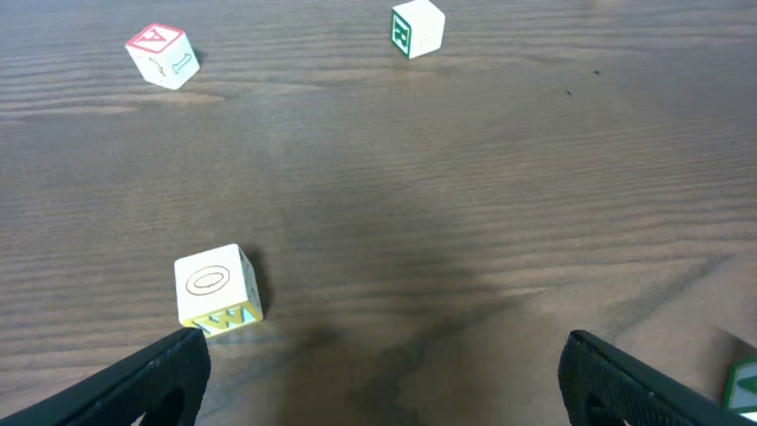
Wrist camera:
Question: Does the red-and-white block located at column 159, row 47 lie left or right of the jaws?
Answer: Left

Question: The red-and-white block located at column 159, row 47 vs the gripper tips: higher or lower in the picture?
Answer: Higher

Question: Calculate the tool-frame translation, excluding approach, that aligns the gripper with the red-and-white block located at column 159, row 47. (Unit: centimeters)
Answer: Left 15.3 centimeters and up 6.0 centimeters

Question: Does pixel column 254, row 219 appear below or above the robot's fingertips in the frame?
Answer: Above

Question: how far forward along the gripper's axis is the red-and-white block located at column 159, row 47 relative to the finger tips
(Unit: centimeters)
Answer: 21.4 centimeters

